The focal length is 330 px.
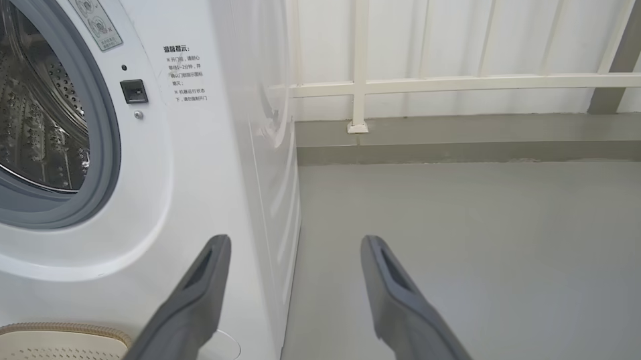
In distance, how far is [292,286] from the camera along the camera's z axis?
657 mm

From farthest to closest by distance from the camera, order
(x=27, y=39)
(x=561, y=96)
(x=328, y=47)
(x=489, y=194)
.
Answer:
1. (x=561, y=96)
2. (x=328, y=47)
3. (x=489, y=194)
4. (x=27, y=39)

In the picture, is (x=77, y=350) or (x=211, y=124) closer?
(x=211, y=124)

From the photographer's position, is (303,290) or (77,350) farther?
(303,290)

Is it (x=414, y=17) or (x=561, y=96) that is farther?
(x=561, y=96)

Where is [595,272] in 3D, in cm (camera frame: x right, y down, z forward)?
(52.5, 17.6, 66.1)

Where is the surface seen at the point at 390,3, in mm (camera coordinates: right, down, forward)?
(202, -518, 999)

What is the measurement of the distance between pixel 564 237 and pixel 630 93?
2.550ft

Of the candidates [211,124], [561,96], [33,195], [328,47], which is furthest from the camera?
[561,96]

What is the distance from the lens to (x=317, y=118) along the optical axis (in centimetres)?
121.3

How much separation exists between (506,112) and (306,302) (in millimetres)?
1018

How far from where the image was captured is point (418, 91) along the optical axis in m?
1.075

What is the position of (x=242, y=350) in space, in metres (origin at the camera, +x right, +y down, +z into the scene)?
(-0.115, 0.254, 0.471)

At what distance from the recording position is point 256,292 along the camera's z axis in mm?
404

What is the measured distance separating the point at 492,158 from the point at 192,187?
0.994 metres

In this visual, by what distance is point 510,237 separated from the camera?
2.511 feet

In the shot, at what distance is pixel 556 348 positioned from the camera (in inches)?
20.83

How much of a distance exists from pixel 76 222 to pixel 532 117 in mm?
1339

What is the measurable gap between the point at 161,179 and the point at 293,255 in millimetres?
394

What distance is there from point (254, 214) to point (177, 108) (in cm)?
13.8

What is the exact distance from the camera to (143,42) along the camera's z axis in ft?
0.843

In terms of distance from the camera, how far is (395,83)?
1061mm

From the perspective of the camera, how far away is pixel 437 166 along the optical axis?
1.068m
